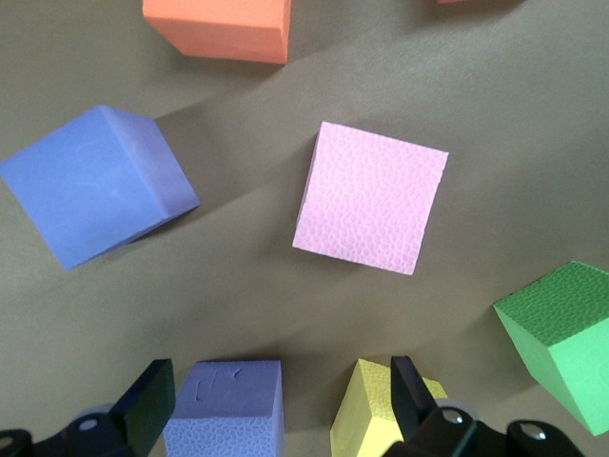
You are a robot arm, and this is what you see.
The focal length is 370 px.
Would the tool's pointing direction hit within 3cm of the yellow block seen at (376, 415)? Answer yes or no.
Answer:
no
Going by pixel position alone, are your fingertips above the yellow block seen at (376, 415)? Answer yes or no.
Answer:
Yes.
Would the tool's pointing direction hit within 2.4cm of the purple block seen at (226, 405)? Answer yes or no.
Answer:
no
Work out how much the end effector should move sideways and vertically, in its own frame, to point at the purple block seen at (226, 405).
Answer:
The in-plane displacement from the gripper axis to the purple block seen at (226, 405) amounts to 3.5cm left and 4.6cm down.
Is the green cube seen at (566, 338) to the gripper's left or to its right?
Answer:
Right, as far as I can tell.
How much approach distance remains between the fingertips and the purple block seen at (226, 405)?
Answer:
4.2cm along the approach axis.
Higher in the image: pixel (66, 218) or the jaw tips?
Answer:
Pixel (66, 218) is higher in the image.
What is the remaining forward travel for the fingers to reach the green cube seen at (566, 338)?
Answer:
About 2.2cm along the axis.
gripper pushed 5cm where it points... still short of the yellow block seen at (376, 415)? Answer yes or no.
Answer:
no
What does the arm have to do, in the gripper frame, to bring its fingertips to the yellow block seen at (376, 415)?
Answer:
Move the gripper 4.9cm right, 4.5cm down and 3.1cm forward.
